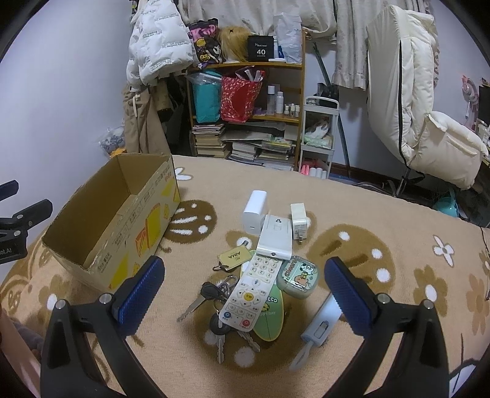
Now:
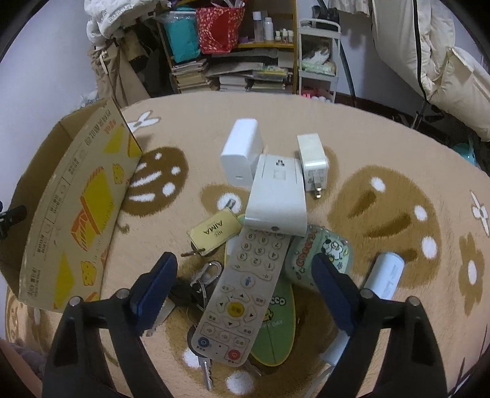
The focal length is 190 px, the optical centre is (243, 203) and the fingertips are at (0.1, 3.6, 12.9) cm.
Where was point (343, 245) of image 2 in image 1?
[314, 268]
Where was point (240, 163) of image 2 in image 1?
[254, 218]
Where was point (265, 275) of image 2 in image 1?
[266, 279]
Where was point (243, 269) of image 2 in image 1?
[253, 275]
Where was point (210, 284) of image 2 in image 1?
[230, 287]
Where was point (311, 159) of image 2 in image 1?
[298, 218]
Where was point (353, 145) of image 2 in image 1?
[329, 210]
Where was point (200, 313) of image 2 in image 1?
[224, 300]
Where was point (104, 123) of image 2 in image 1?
[165, 173]
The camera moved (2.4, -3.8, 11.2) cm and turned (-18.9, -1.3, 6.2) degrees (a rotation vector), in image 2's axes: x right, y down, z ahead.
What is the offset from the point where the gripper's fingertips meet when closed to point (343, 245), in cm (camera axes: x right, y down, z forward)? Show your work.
Same point in image 1: (314, 268)
Lens distortion: noticeable, but triangulation still works here
Without the rotation = (314, 268) rotated by (18.9, 1.3, -6.2) degrees = (318, 196)
Shift in y = 196 − 245 = -49 px
Pixels from centre = 196 − 203 = -7 px
Depth = (focal length × move down − pixels from centre × move ahead) ÷ shift = (190 × (-3.8) − (-7) × 11.2) ÷ (-49) = (-722 − (-78.4)) ÷ (-49) = -643.6 ÷ (-49) = 13.1 cm
Right of the camera ≈ 7.8 cm
Down from the camera ≈ 3.3 cm
From the fingertips = (right, down, depth) − fingertips = (7.8, 3.3, 13.1) − (0.1, 3.6, 12.9) = (7.7, -0.3, 0.2) cm
Between the fingers? no
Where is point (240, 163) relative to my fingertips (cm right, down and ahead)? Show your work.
Same point in image 1: (254, 218)
Lens distortion: small
Without the rotation = (254, 218) rotated by (18.9, 1.3, -6.2) degrees = (257, 153)
Shift in x = 257 − 240 = 17 px
Pixels from centre = 257 − 243 = 14 px
Depth = (focal length × move right − pixels from centre × move ahead) ÷ shift = (190 × 2.4 − 14 × 11.2) ÷ 17 = (456 − 156.8) ÷ 17 = 299.2 ÷ 17 = 17.6 cm
Right of the camera = (x − centre x) × depth ÷ focal length = (240 − 243) × 17.6 ÷ 190 = -0.3 cm
Down from the camera = (y − centre y) × depth ÷ focal length = (163 − 203) × 17.6 ÷ 190 = -3.7 cm
From the fingertips = (right, down, depth) − fingertips = (-0.3, -3.7, 17.6) − (0.1, 3.6, 12.9) = (-0.4, -7.3, 4.7) cm
Between the fingers? no
